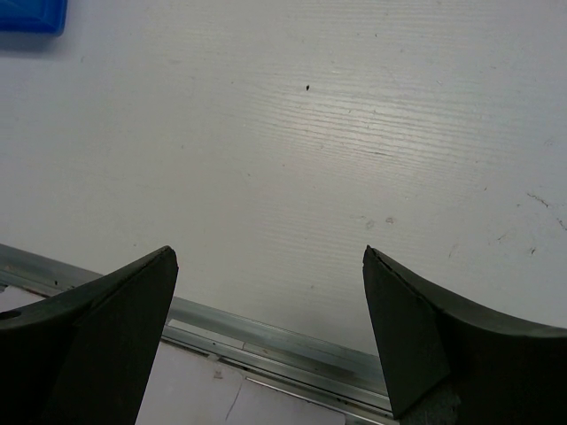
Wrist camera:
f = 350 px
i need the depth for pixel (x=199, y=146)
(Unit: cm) About 30.6 centimeters.
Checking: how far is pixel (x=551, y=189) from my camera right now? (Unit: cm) The depth is 23.8 centimeters.
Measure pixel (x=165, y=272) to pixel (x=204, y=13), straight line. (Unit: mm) It's about 266 millimeters.
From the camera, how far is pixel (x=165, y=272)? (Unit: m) Maybe 0.134 meters.
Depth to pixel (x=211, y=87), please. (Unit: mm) Pixel (x=211, y=87) sits about 303 millimeters away.
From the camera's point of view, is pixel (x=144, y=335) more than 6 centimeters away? yes
